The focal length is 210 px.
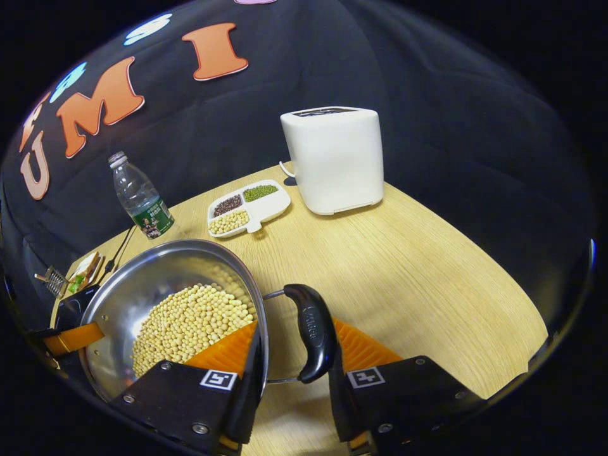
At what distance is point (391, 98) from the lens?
0.514 m

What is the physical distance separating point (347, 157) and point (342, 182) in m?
0.037

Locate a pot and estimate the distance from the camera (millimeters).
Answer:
(149, 285), 199 millimeters

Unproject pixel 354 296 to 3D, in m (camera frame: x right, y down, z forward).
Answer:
(0.049, 0.074, 0.181)

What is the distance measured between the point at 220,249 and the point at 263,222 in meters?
0.145

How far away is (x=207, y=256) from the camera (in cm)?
18.9

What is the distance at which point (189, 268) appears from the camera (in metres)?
0.206

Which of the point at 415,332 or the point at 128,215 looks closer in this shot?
the point at 415,332

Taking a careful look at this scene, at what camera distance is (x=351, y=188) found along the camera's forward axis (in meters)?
0.255

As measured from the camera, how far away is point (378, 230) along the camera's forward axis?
24.6 centimetres

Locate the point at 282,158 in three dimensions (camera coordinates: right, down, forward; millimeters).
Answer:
(-65, -245, 594)

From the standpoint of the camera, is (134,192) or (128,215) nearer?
(134,192)

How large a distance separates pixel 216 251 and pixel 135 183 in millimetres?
192

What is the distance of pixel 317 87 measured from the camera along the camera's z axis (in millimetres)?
477

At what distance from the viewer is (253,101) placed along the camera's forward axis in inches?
18.15

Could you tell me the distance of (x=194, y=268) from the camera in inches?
8.03

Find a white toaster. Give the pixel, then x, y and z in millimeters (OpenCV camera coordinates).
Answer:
(335, 158), at (39, -94, 228)

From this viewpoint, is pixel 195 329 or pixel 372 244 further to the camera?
pixel 372 244

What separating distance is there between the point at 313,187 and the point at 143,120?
559 millimetres
